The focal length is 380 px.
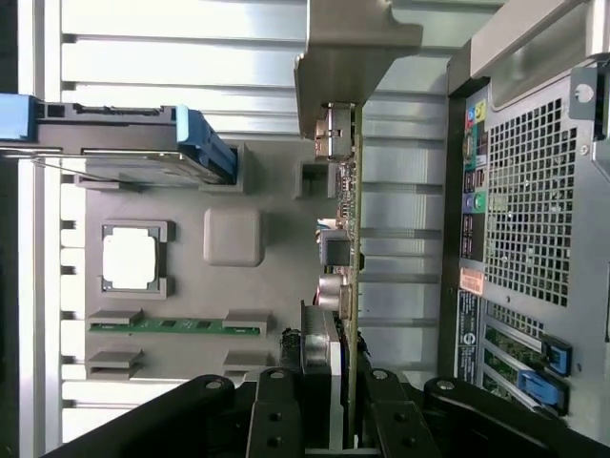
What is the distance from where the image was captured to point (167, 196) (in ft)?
1.043

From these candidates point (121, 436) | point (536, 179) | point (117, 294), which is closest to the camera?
point (121, 436)

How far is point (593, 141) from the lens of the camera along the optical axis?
6.87 inches

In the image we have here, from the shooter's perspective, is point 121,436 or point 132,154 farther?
point 132,154

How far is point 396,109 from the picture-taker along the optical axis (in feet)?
1.066

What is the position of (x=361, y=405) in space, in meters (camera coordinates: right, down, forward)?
(0.017, 0.050, 0.110)

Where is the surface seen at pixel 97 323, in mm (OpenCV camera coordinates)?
(-168, 74, 303)

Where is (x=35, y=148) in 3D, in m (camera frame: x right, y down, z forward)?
(-0.123, -0.039, 0.171)

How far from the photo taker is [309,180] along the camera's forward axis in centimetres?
31.1

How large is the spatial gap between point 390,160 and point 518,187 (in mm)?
115

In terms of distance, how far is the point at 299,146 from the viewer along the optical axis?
1.049ft

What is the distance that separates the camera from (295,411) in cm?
8.8

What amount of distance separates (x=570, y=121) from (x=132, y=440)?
0.227m

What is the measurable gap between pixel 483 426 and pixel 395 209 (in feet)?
0.821

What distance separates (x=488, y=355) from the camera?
0.977ft

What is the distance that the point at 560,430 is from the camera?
0.083 meters

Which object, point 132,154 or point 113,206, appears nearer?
point 132,154

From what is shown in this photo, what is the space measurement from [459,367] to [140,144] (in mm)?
298

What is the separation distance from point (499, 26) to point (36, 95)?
1.195 ft

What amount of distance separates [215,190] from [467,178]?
0.657ft

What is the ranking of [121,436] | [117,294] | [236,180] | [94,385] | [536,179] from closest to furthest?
[121,436] < [536,179] < [236,180] < [117,294] < [94,385]

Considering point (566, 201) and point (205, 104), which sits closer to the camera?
point (566, 201)

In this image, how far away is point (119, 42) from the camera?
0.322m
